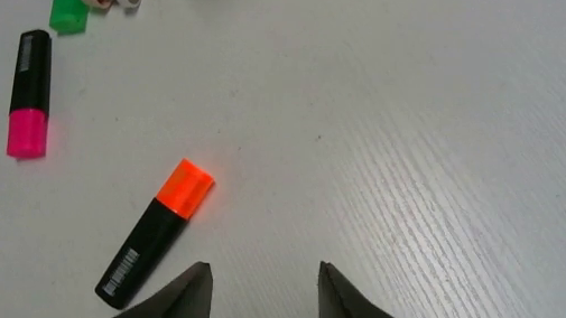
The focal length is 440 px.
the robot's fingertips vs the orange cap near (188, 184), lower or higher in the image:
lower
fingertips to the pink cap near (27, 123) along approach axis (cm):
18
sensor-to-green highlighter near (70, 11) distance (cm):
34
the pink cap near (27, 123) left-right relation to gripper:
left
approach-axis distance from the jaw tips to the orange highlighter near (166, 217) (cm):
10
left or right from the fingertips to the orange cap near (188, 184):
left
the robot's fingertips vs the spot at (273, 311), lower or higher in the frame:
higher
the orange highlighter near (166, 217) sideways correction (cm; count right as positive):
-7
